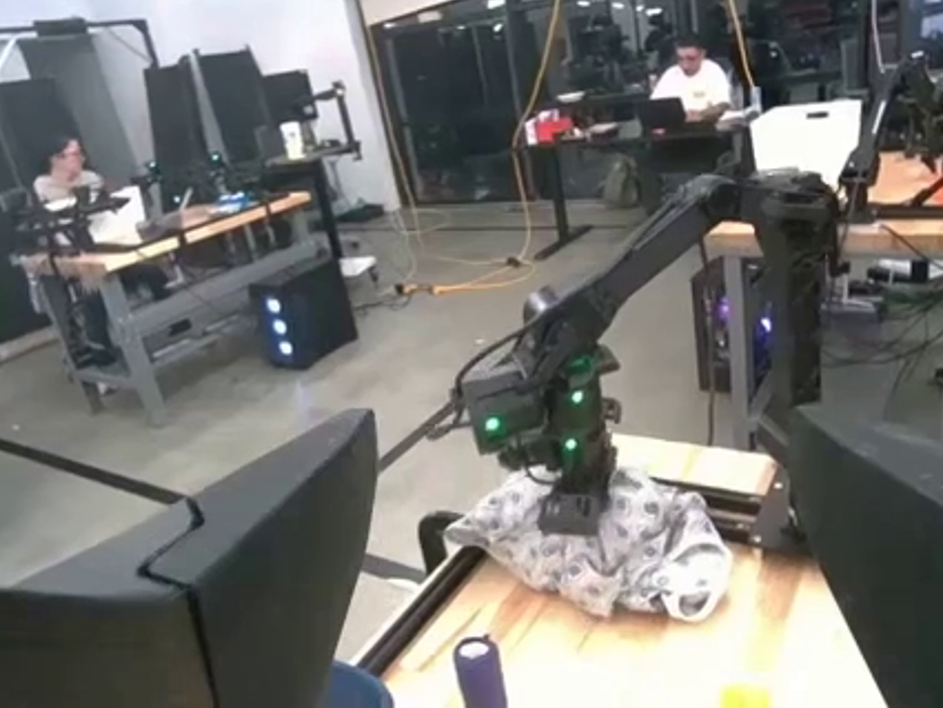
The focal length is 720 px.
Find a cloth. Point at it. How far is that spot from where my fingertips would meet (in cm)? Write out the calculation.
Where the fingertips would meet: at (595, 441), depth ≈ 11.0 cm
Cloth: at (653, 562), depth ≈ 78.0 cm
Ahead = object depth − fingertip depth = 78.0 − 11.0 = 67.0 cm
Right of the fingertips ≈ 12.6 cm
Down from the fingertips ≈ 24.9 cm
Total distance = √(ahead² + right² + down²) = √(67.0² + 12.6² + 24.9²) = 72.6 cm
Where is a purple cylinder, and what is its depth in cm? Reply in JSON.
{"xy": [475, 651], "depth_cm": 62.6}
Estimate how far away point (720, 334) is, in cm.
291.4
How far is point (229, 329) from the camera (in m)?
4.059
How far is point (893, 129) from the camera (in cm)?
227.2
